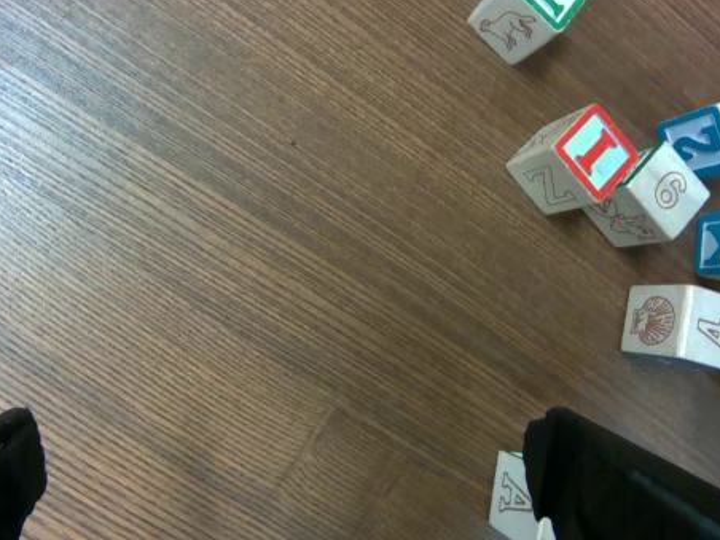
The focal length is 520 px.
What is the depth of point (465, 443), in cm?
21.1
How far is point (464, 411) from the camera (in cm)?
21.2
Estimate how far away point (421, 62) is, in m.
0.222
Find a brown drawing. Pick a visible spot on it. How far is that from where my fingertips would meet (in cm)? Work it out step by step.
Where the fingertips would meet: pixel (286, 437), depth ≈ 9.5 cm
Brown drawing: pixel (653, 317), depth ≈ 21.7 cm
Ahead = object depth − fingertip depth = 21.7 − 9.5 = 12.2 cm
Right of the fingertips ≈ 15.4 cm
Down from the fingertips ≈ -0.7 cm
Distance = √(ahead² + right² + down²) = √(12.2² + 15.4² + (-0.7)²) = 19.7 cm
